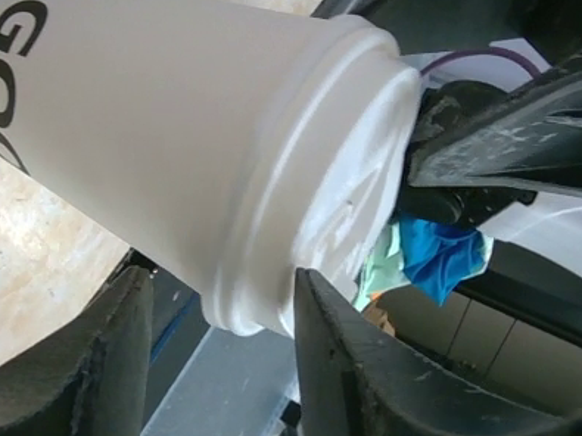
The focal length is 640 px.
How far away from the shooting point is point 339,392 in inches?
3.51

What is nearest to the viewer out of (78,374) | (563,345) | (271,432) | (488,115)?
(78,374)

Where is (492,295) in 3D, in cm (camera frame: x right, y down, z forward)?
(127.2, 49.1, 424.9)

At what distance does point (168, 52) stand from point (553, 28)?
0.144m

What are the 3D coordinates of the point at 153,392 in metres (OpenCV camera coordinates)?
(-0.091, 0.115, 0.417)

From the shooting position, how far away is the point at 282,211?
0.138 metres

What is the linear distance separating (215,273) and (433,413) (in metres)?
0.082

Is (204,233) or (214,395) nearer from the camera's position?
(204,233)

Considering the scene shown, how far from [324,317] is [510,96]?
3.52 inches

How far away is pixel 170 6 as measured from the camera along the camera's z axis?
16.4 cm

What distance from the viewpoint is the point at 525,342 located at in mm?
4145

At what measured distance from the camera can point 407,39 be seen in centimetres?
21.3

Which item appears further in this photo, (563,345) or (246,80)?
(563,345)

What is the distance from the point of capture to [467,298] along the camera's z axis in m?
4.205

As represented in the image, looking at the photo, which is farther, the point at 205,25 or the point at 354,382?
the point at 205,25

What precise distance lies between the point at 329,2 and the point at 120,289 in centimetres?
36.1

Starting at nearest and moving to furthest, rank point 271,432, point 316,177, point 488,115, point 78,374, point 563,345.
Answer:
point 78,374 → point 316,177 → point 488,115 → point 271,432 → point 563,345

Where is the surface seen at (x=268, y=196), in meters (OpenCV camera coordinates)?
(-0.005, -0.005, 0.136)

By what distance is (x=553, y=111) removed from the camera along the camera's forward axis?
0.554ft

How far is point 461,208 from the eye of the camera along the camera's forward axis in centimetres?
40.6

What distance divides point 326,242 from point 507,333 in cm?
425.7

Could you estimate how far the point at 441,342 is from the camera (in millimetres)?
4219

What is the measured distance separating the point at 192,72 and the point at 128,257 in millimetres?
198
